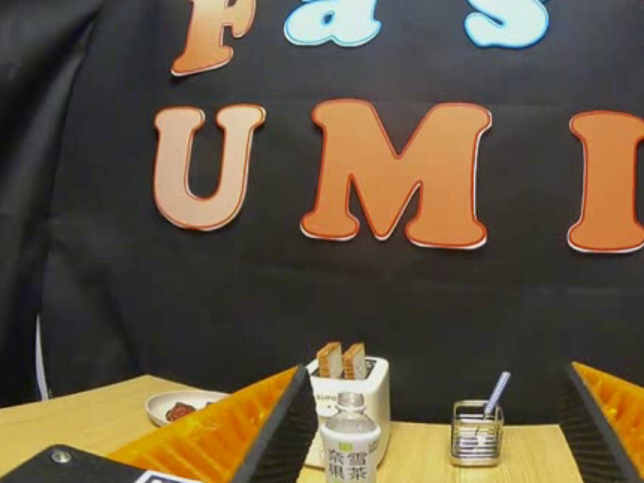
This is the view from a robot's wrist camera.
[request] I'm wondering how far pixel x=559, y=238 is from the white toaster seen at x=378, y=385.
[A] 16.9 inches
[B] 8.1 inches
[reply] [A]
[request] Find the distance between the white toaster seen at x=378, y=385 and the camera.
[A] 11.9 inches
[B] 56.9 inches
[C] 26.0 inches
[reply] [C]
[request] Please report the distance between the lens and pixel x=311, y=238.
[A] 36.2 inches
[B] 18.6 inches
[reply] [A]
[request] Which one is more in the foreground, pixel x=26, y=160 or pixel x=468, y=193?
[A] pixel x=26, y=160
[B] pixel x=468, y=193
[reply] [B]
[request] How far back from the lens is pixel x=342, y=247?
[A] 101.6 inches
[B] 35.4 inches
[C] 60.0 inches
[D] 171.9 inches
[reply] [B]
